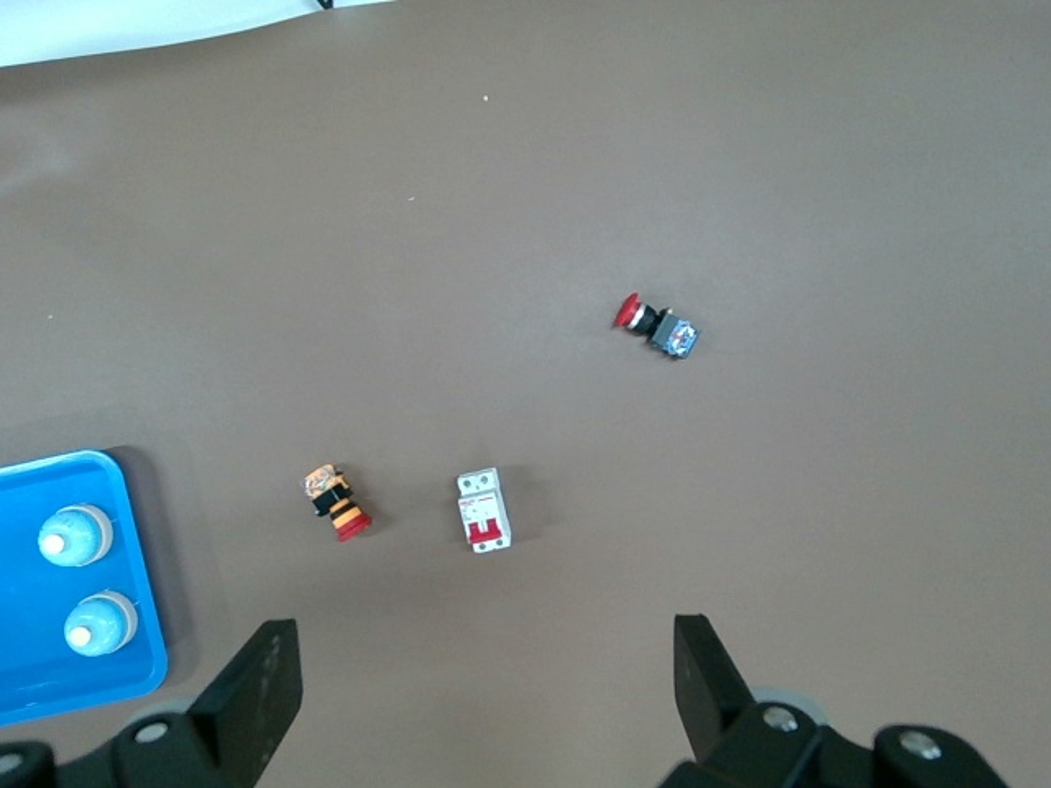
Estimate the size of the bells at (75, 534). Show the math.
Real span ~ 6.2 cm
Edge pixels: (75, 506), (75, 567)
Span in pixels = 567 - 506 = 61 px
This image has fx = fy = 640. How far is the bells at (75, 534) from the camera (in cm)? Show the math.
Distance from the camera = focal length * real span / span in pixels = 640 * 6.2 / 61 = 65.0 cm
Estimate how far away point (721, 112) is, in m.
0.644
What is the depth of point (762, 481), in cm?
65.8
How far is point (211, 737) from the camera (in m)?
0.111
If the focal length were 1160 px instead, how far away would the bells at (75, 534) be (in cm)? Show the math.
Distance from the camera = focal length * real span / span in pixels = 1160 * 6.2 / 61 = 117.9 cm
